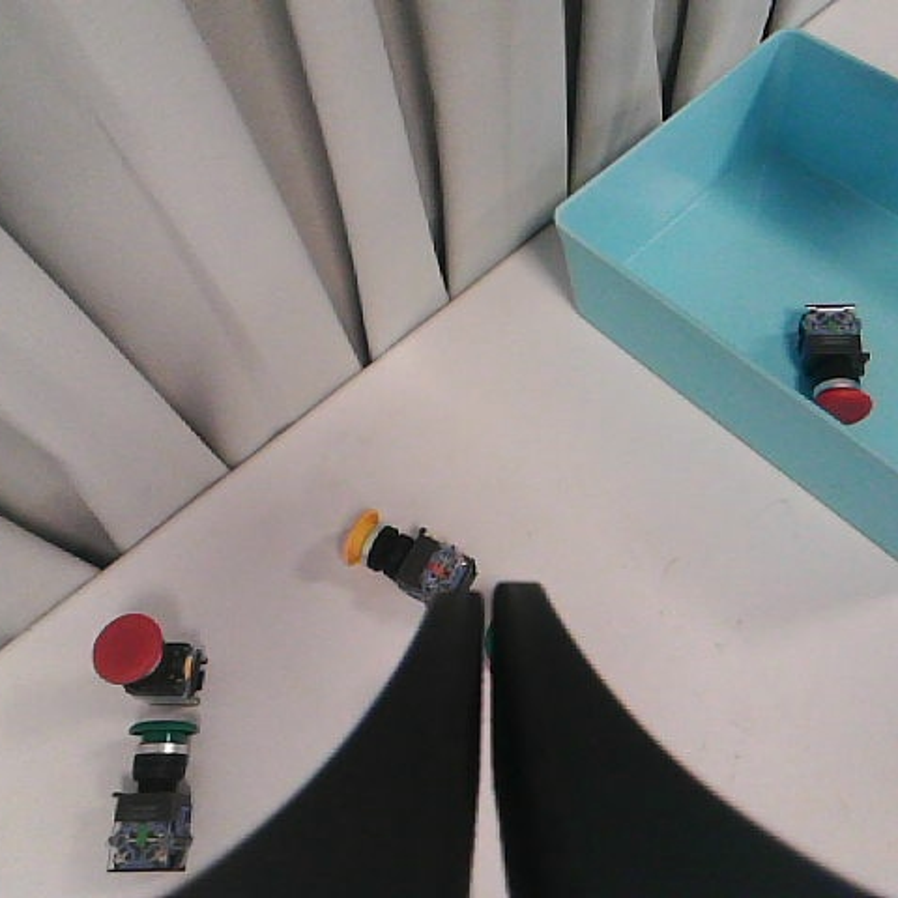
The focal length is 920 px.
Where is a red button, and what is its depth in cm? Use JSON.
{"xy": [130, 644], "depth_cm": 50.2}
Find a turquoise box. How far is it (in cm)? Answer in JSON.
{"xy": [812, 182], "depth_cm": 69.9}
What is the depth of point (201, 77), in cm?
40.0
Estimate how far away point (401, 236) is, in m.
0.57
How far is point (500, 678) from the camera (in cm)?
10.1
